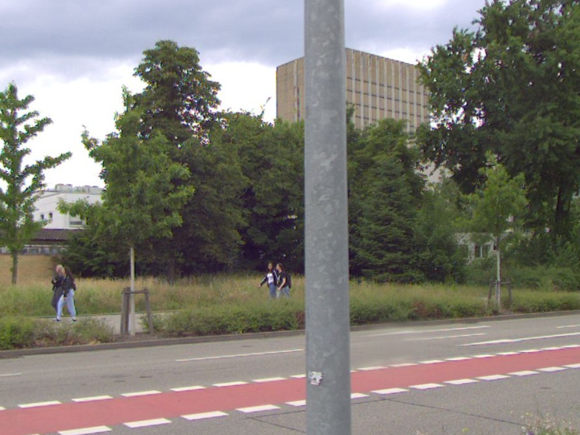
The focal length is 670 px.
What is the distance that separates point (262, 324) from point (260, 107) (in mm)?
26268

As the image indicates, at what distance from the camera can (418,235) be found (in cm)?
3553

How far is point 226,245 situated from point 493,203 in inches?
488

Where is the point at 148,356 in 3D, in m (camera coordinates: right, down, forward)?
(-2.66, 2.51, 12.26)

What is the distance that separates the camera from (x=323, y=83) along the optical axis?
9.66ft

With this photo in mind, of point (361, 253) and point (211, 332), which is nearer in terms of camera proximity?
point (211, 332)

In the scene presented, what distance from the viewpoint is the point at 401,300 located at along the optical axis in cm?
2095

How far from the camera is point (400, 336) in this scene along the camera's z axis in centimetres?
1564

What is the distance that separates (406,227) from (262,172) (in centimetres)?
866

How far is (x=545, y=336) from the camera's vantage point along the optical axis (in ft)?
50.6

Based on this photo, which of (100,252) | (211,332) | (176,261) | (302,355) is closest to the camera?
(302,355)

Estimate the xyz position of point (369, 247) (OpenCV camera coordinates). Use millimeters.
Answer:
(4159, 1547, 36245)

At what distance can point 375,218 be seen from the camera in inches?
1439

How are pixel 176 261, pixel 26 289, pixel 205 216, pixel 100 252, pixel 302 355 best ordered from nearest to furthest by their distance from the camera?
1. pixel 302 355
2. pixel 26 289
3. pixel 205 216
4. pixel 100 252
5. pixel 176 261

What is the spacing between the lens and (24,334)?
46.9 feet

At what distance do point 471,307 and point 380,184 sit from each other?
1517cm

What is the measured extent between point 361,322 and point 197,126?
1362 cm

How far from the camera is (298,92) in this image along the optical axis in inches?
115

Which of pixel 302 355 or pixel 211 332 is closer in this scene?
pixel 302 355

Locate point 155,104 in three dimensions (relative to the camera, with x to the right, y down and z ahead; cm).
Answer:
(-609, -485, 2978)

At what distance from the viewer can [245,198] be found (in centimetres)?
4169

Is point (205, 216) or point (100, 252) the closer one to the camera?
point (205, 216)

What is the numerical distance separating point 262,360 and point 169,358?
1.78 metres
